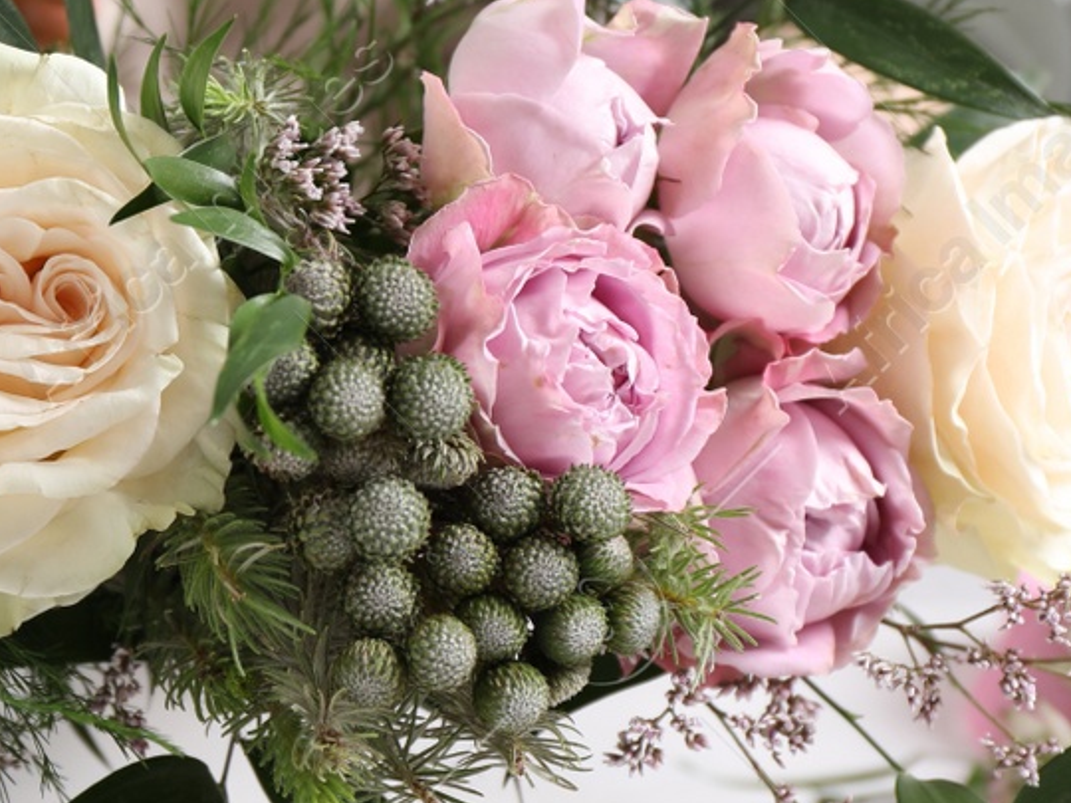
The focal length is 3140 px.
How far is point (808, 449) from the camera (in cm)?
51.8
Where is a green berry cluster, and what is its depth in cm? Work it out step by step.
Pixel: (443, 514)
Endpoints: (284, 274), (564, 698)
Apparent span = √((564 - 284)² + (698 - 274)²) = 508 px
Actual span ≈ 8.0 cm
Depth = focal length · actual span / apparent span = 3140 · 8.0 / 508 = 49.4 cm
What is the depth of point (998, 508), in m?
0.54
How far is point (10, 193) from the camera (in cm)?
49.5
